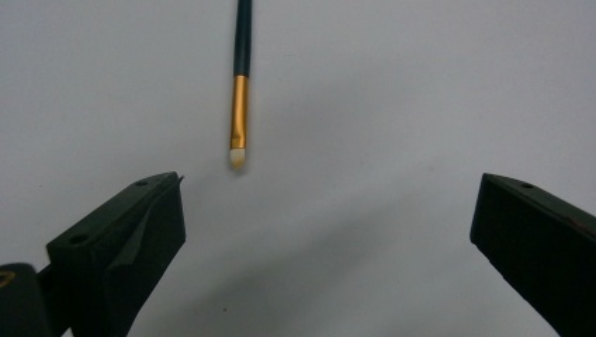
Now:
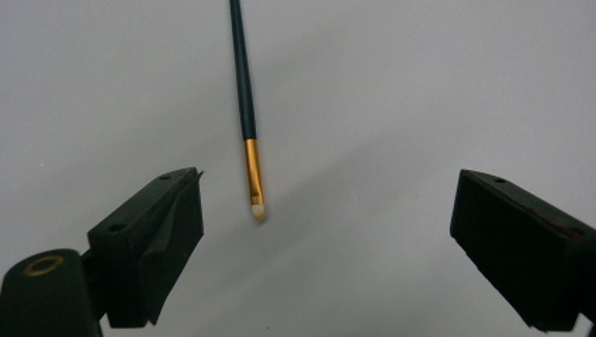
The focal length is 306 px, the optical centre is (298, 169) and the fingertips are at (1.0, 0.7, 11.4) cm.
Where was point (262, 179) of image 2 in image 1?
[248, 124]
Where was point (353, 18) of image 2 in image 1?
out of view
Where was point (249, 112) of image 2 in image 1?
[245, 48]
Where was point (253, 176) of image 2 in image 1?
[237, 116]
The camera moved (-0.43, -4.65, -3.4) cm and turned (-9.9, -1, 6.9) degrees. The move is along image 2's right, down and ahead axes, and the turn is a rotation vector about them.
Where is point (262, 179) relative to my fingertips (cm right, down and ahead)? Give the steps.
Match in image 1: (248, 124)
Lens distortion: small
Corrected for the turn = (248, 124) rotated by (9.9, 1, -6.9) degrees = (243, 75)
Parallax in y = 75 − 179 = -104 px
Pixels from centre = 75 − 169 = -94 px
Depth = (focal length × move down − pixels from centre × move ahead) ÷ parallax = (306 × (-4.65) − (-94) × (-3.4)) ÷ (-104) = (-1422.9 − 319.6) ÷ (-104) = -1742.5 ÷ (-104) = 16.8 cm
Right of the camera = (x − centre x) × depth ÷ focal length = (262 − 298) × 16.8 ÷ 306 = -2.0 cm
Down from the camera = (y − centre y) × depth ÷ focal length = (179 − 169) × 16.8 ÷ 306 = 0.5 cm
From the fingertips = (right, down, depth) − fingertips = (-2.0, 0.5, 16.8) − (1.0, 0.7, 11.4) = (-3.0, -0.2, 5.4) cm
Between the fingers? no
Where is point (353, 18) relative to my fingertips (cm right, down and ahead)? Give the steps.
Match in image 1: out of view, so can't triangulate
Estimated depth ≈ 18.2 cm
Right of the camera = (x − centre x) × depth ÷ focal length = (353 − 298) × 18.2 ÷ 306 = 3.3 cm
Down from the camera = (y − centre y) × depth ÷ focal length = (18 − 169) × 18.2 ÷ 306 = -9.0 cm
From the fingertips = (right, down, depth) − fingertips = (3.3, -9.0, 18.2) − (1.0, 0.7, 11.4) = (2.3, -9.7, 6.8) cm
Between the fingers? no
